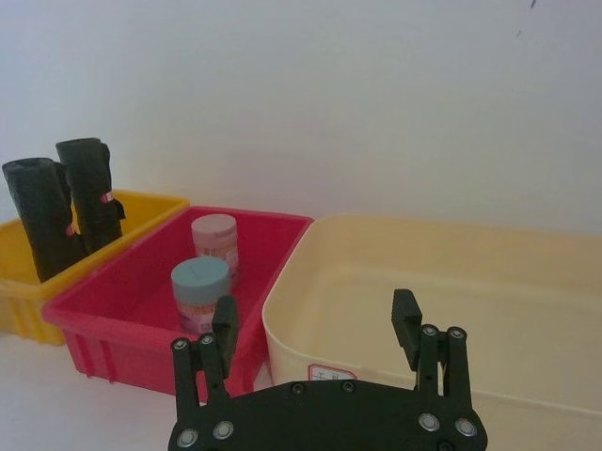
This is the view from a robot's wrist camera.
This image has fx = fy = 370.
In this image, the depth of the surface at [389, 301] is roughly 0.422 meters.
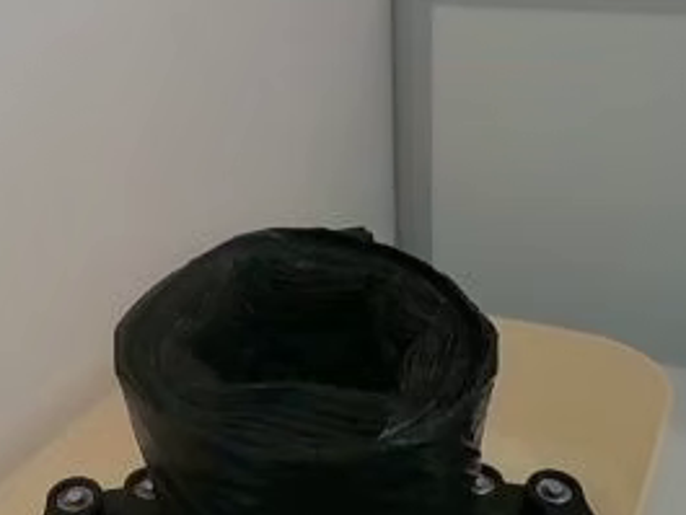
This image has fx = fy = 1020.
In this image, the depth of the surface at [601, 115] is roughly 0.684 meters.
